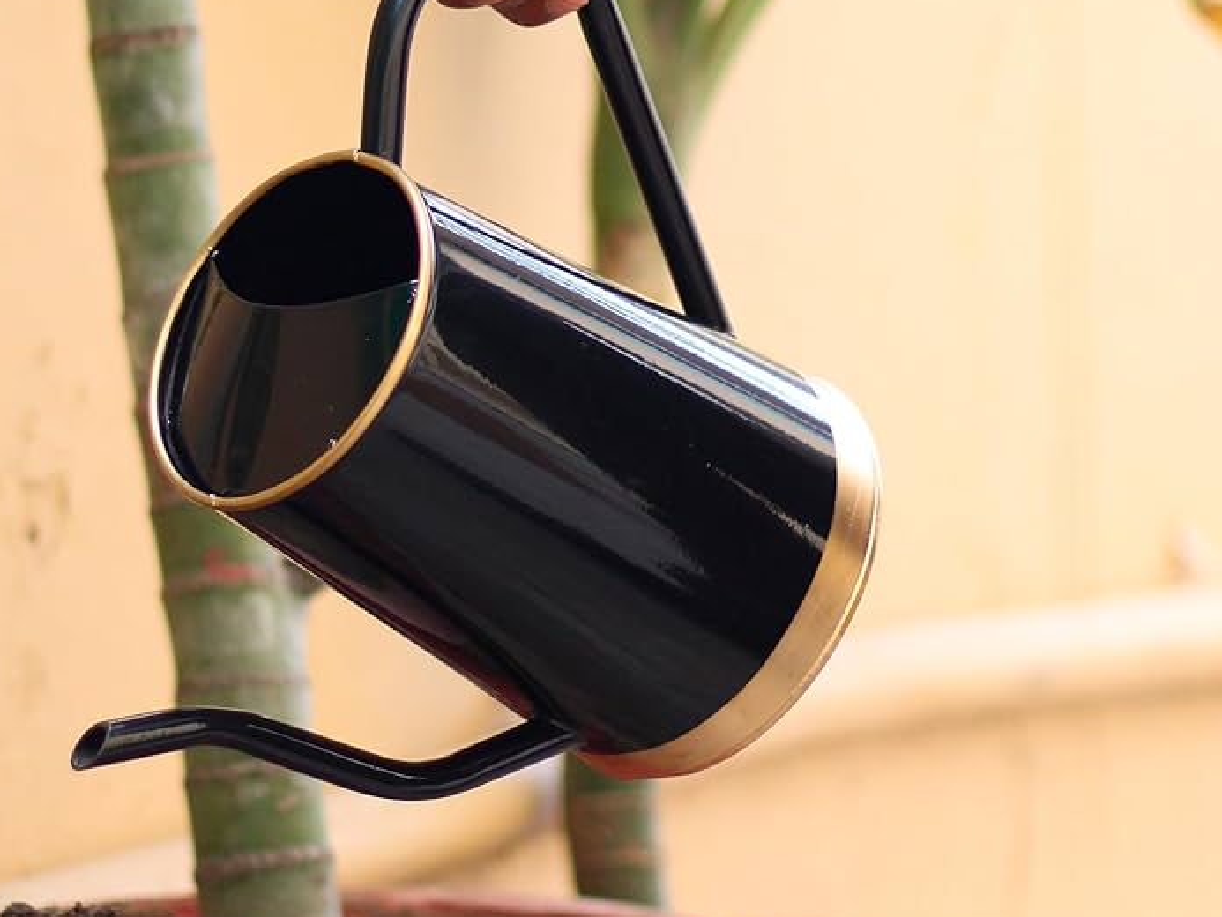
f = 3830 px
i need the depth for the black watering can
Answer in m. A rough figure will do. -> about 1.06 metres
